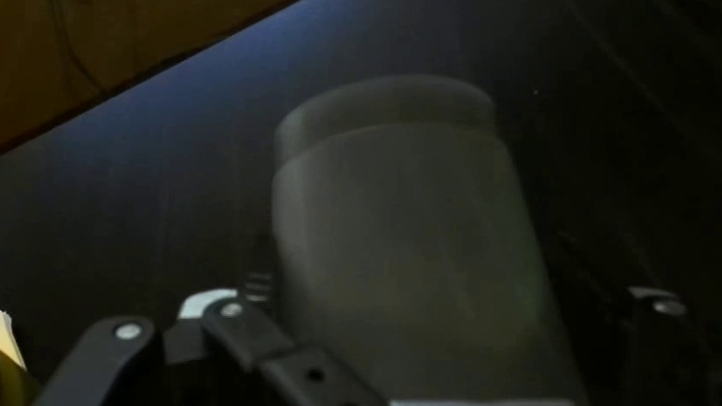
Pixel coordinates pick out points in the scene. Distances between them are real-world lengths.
Pixel x=40, y=178 and pixel x=426, y=338 are 14.8 inches apart.
The camera sees pixel x=426, y=338 at a depth of 4.9 inches.
The picture puts pixel x=473, y=253 at a depth of 5.4 inches.
Relative to the camera, pixel x=693, y=121 sits at a depth of 13.7 inches.
